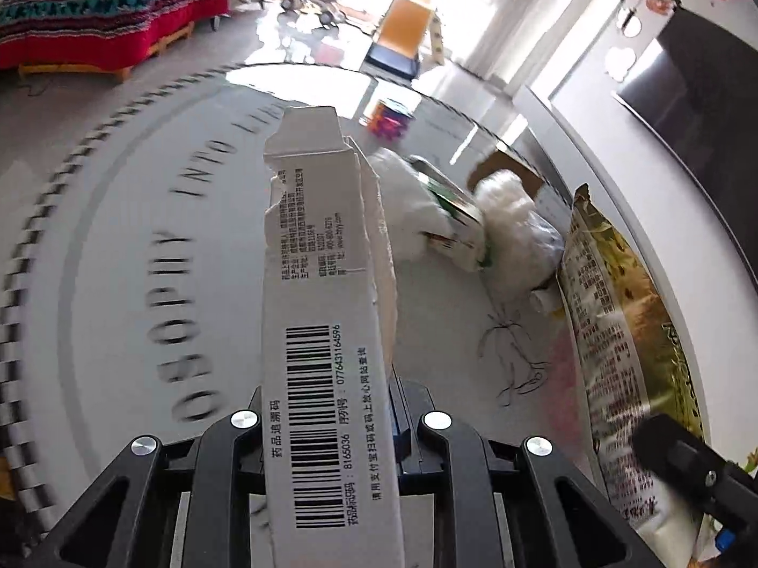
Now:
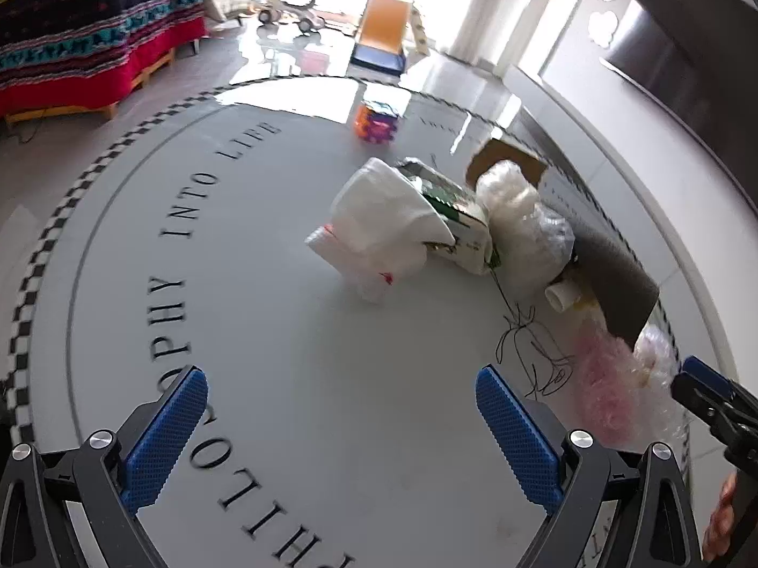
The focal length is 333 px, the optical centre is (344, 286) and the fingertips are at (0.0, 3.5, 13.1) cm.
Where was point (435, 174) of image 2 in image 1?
[438, 173]
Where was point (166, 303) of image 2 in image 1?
[170, 256]
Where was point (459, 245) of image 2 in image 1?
[455, 241]
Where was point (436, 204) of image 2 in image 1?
[439, 199]
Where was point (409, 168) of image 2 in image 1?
[415, 165]
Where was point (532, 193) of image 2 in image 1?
[528, 202]
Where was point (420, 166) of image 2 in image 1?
[425, 164]
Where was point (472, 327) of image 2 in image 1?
[458, 321]
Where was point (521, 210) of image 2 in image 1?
[516, 216]
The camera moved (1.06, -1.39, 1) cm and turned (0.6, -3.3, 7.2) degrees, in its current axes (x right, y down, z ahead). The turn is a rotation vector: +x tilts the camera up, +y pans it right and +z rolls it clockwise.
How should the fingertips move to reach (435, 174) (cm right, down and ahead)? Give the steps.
Same point in image 1: (438, 173)
Lens distortion: too large to triangulate
Estimated depth ≈ 28.2 cm
Right of the camera ≈ 8.2 cm
Down from the camera ≈ -10.2 cm
From the fingertips = (right, down, depth) - fingertips = (8.2, -10.2, 28.2) - (0.0, 3.5, 13.1) = (8.2, -13.7, 15.1) cm
Between the fingers? no
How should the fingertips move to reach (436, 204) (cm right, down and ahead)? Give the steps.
Same point in image 1: (439, 199)
Lens distortion: too large to triangulate
Estimated depth ≈ 22.9 cm
Right of the camera ≈ 6.7 cm
Down from the camera ≈ -5.9 cm
From the fingertips = (right, down, depth) - fingertips = (6.7, -5.9, 22.9) - (0.0, 3.5, 13.1) = (6.7, -9.4, 9.8) cm
Between the fingers? no
